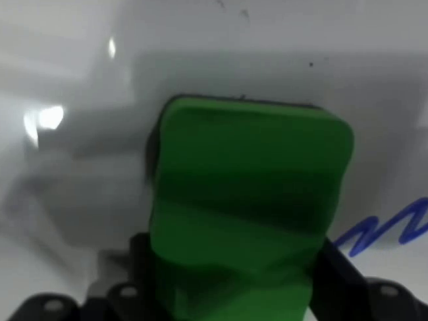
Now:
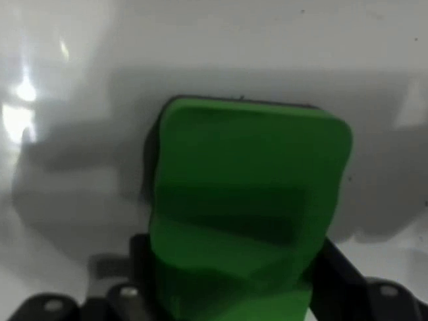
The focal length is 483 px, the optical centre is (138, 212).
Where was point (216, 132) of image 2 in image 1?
moved
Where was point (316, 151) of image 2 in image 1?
moved
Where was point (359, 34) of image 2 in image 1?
out of view
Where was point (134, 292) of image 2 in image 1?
on the gripper
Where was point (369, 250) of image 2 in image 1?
out of view
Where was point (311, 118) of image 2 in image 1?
moved
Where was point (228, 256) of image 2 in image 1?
moved
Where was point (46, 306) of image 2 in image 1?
on the gripper
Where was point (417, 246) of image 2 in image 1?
out of view
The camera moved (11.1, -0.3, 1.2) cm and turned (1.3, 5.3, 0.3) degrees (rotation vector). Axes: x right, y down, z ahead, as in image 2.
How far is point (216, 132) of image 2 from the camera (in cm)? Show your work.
Same point in image 1: it moved, so can't triangulate
Depth ≈ 13.7 cm
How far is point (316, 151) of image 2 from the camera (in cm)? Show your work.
Same point in image 1: it moved, so can't triangulate
Depth ≈ 13.9 cm
